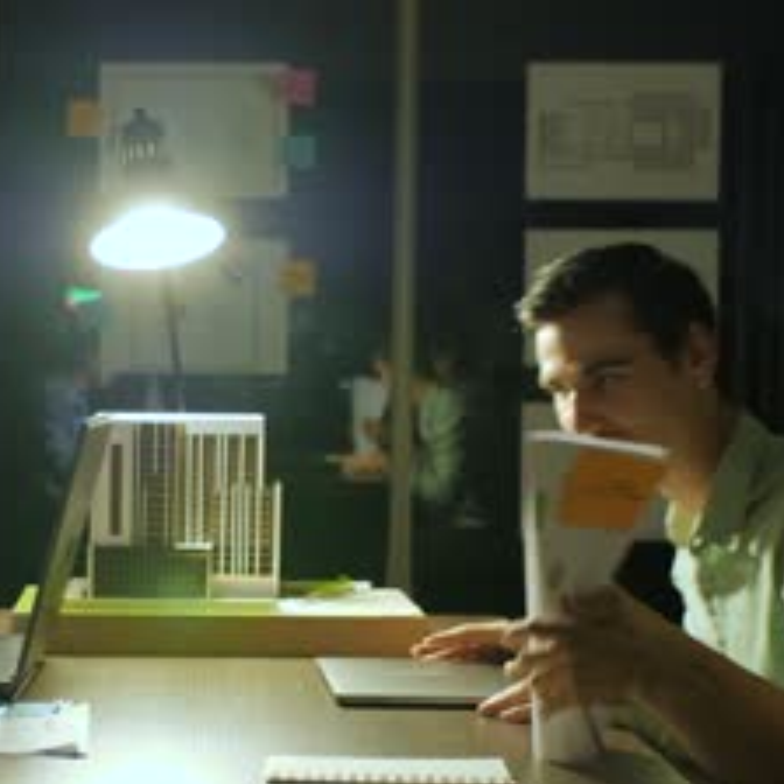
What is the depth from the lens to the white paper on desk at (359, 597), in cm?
249.4
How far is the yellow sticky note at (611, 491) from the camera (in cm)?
138.6
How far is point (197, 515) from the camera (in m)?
2.518
